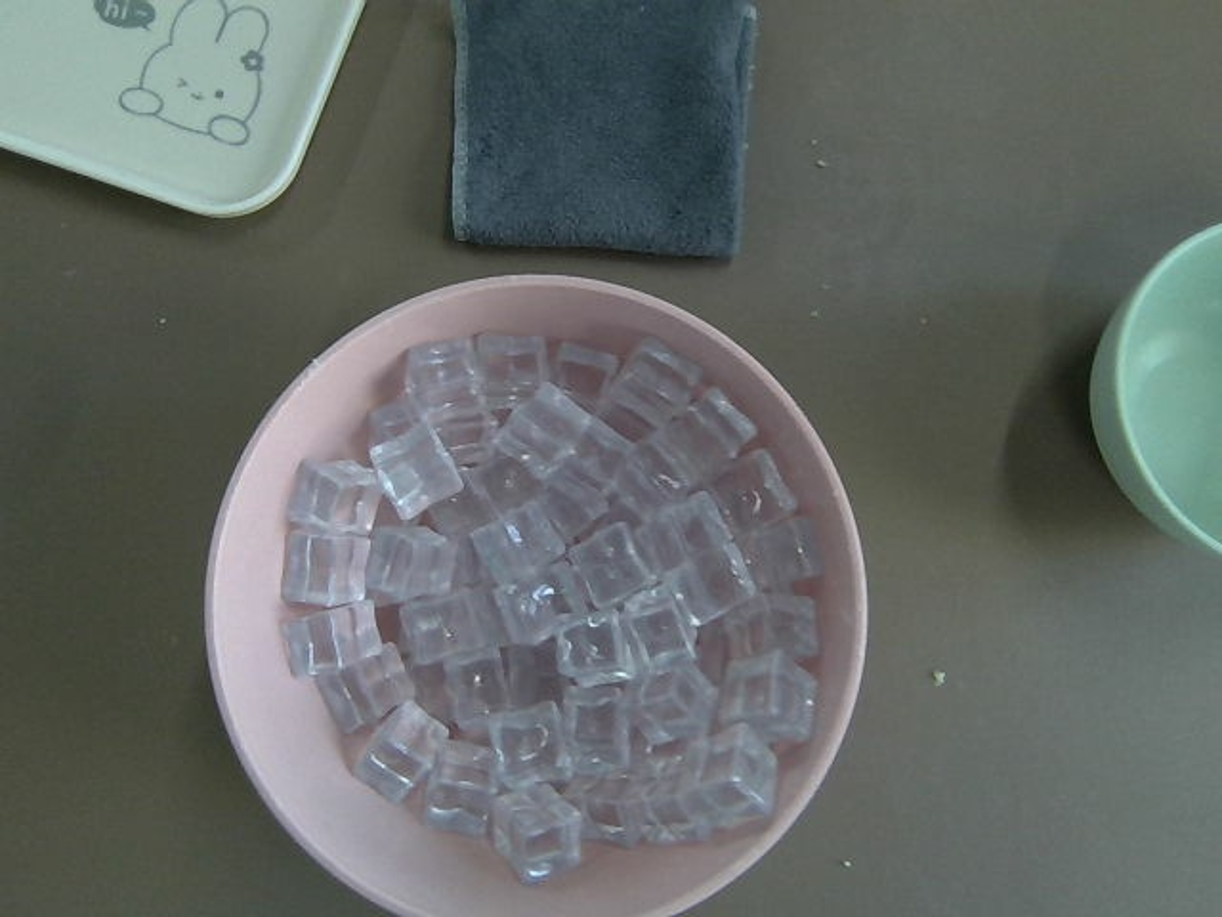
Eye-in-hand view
(1) Hey, could you tell me where the ice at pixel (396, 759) sits relative to the gripper camera? Give me x, y, z in millimeters, with the axes defined as x forward, y left, z up.
Solution: [303, 75, -104]
